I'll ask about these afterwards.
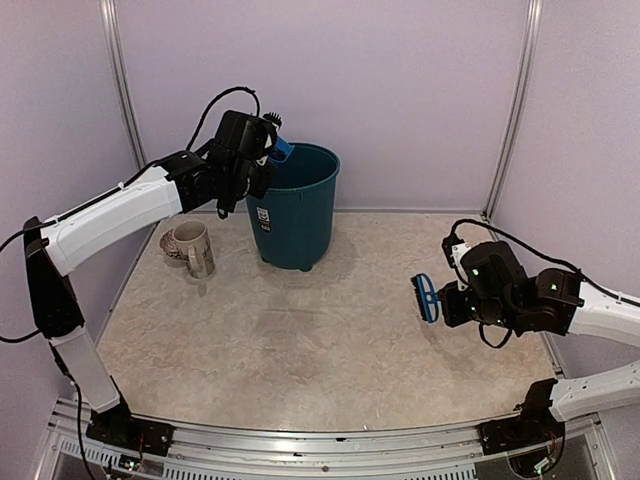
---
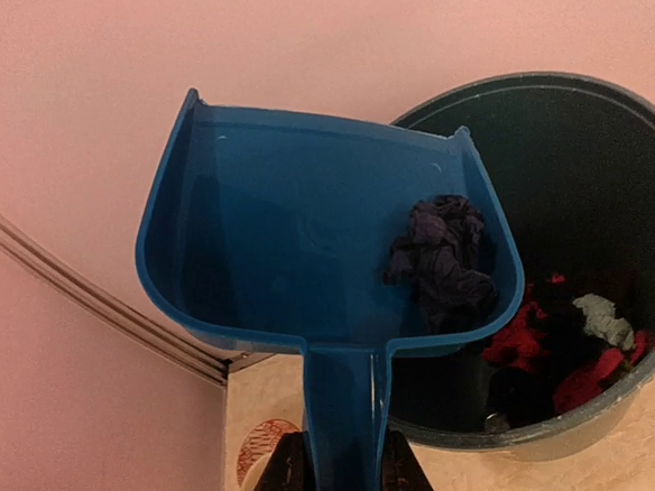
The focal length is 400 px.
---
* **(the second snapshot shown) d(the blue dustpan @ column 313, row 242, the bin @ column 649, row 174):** 0.207 m
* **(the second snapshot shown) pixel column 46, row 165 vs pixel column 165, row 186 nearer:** pixel column 165, row 186
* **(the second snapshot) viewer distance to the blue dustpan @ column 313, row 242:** 0.133 m
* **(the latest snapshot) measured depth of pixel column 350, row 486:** 0.078 m
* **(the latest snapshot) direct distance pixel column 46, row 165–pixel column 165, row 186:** 0.408 m
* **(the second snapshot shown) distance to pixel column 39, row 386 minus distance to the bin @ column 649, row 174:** 0.218 m
